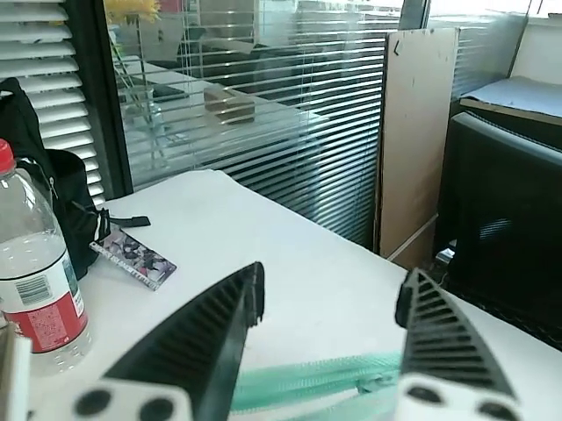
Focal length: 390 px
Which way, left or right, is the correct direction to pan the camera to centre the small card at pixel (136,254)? left
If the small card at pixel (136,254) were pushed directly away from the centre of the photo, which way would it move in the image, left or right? left
